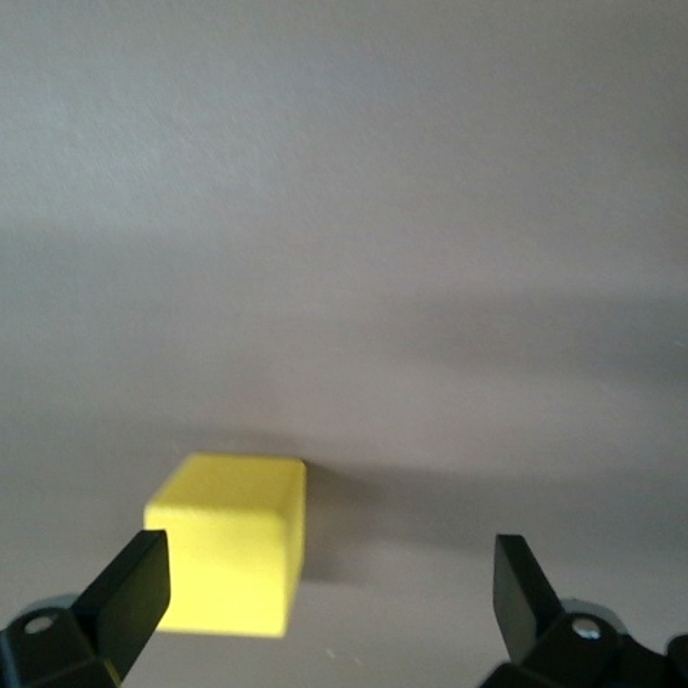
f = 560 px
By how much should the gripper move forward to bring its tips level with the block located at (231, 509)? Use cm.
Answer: 3.0 cm.
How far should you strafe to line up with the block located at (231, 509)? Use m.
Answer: Left: 0.038 m.
